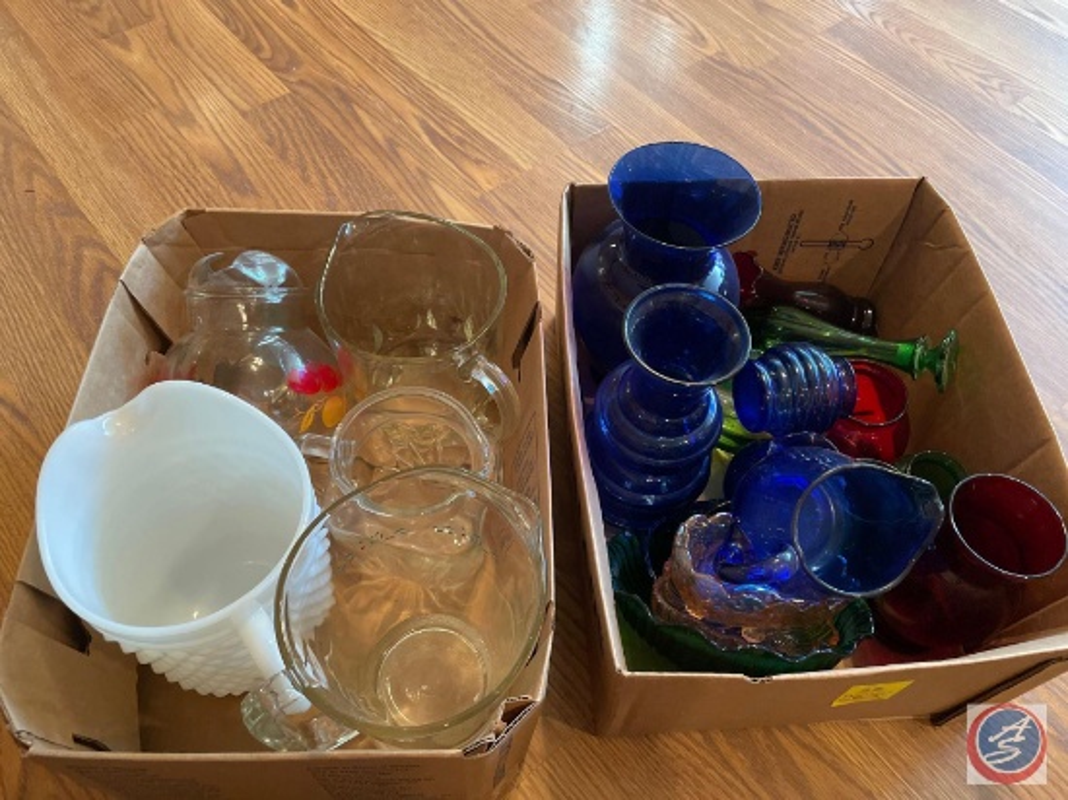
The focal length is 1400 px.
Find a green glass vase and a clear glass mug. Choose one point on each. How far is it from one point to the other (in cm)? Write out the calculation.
Green glass vase: pixel (857, 342), depth ≈ 106.0 cm
Clear glass mug: pixel (404, 614), depth ≈ 91.7 cm
Offset in the image plane ≈ 37.7 cm
Depth offset = 106.0 − 91.7 = 14.3 cm
Distance = √(offset in the image plane² + depth offset²) = √(37.7² + 14.3²) = 40.3 cm
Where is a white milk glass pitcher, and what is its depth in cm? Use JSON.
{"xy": [177, 529], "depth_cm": 92.6}
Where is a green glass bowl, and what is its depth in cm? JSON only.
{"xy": [692, 643], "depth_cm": 89.2}
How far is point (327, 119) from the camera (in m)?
1.251
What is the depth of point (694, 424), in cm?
94.2
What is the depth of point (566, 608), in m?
0.964
